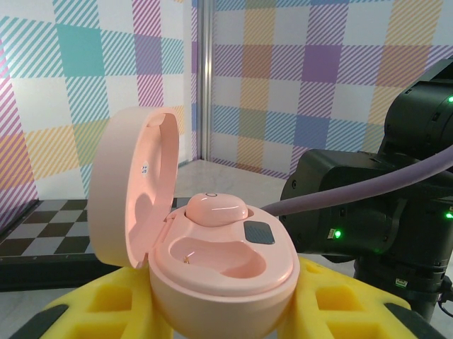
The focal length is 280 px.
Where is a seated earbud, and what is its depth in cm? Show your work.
Position in the image: (216, 210)
Edges: (185, 210), (248, 210)
Size in the image = 248 - 185 = 63 px
Physical size ≈ 2.1 cm
Depth = focal length · physical size / size in the image = 280 · 2.1 / 63 = 9.3 cm
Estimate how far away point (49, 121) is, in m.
0.498
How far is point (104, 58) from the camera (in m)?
0.567
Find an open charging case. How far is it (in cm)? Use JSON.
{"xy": [212, 282], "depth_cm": 5.8}
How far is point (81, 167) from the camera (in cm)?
57.1
